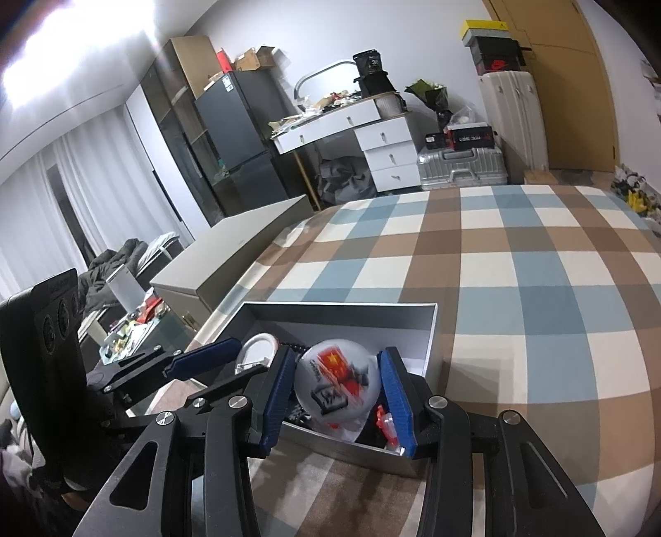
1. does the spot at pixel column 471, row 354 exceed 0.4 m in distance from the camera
No
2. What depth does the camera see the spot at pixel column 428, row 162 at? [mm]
Around 1158 mm.
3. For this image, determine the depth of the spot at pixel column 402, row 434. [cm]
It's about 7.3 cm away.
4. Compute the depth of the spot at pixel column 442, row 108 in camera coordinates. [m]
1.278 m.
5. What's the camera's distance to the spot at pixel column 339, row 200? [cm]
It's roughly 190.5 cm from the lens.
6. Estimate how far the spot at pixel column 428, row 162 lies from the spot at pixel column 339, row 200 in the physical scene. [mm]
roughly 877 mm
